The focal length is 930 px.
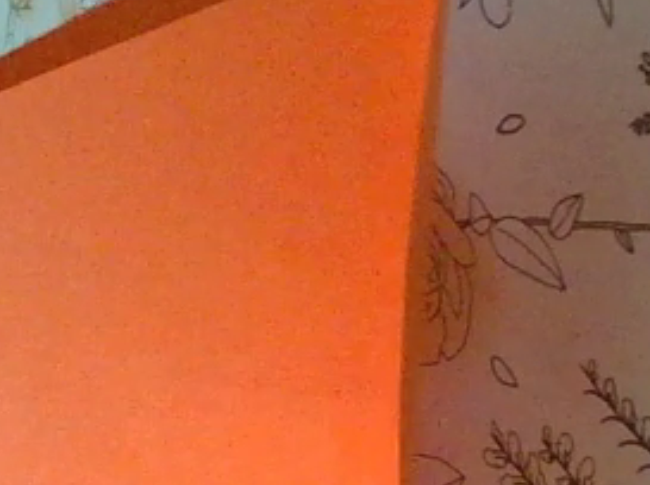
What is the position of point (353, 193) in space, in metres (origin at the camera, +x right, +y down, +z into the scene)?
(0.003, -0.005, 0.090)

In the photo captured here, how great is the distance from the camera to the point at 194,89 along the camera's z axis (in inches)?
3.47

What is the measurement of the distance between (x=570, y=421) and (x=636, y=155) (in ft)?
0.11

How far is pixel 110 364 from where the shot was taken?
0.327ft

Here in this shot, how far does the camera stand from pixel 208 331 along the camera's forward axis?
97mm

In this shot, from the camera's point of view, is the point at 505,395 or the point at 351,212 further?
the point at 505,395

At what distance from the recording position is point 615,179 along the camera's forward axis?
0.303 feet

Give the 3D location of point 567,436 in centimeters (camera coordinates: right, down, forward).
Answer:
(2.8, 2.2, 10.4)

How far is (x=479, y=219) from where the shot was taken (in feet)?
0.36

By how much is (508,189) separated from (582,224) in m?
0.01

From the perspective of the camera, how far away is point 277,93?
3.45 inches

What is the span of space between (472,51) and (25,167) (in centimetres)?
5.0

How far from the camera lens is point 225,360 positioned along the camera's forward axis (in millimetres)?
98

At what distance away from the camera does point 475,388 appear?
0.12 m

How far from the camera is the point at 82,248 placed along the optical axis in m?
0.10

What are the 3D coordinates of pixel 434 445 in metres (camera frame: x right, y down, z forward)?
(0.015, 0.027, 0.125)

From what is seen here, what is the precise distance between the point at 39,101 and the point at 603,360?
0.207 ft
